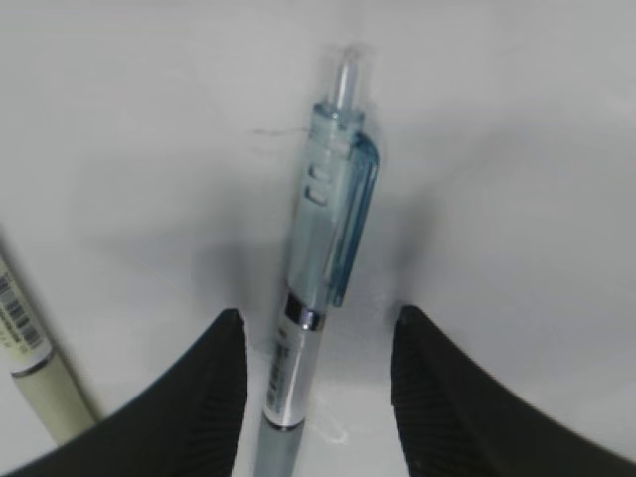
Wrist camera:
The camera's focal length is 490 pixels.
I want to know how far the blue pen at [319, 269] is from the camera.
4.4 inches
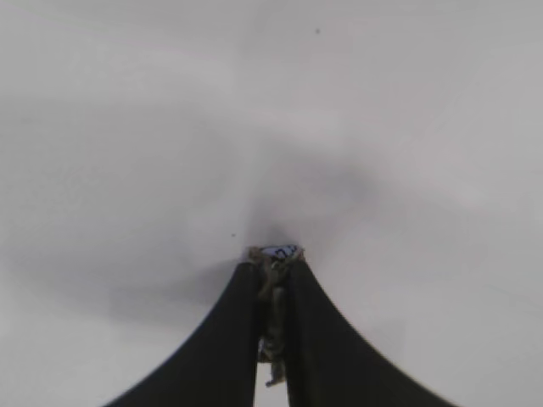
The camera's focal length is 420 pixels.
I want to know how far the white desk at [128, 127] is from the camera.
4.1 inches
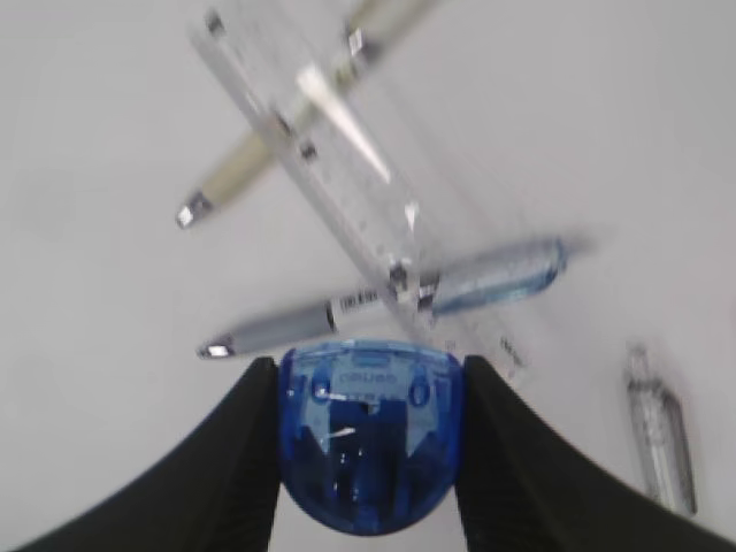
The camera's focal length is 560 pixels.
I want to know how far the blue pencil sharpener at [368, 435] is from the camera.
4.1 inches
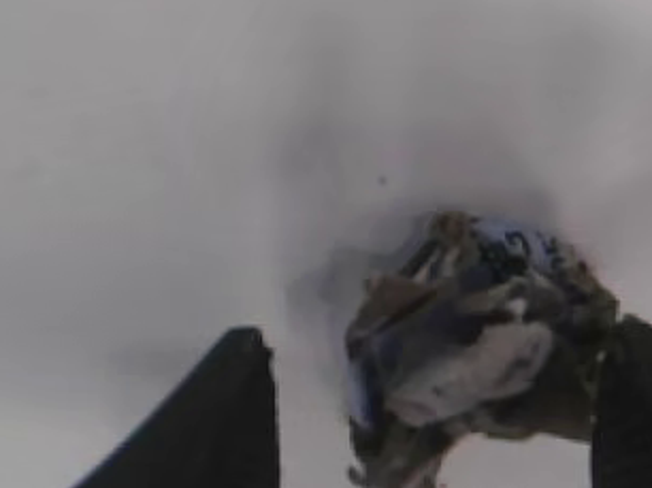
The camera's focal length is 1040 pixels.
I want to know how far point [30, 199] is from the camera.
5.0 inches
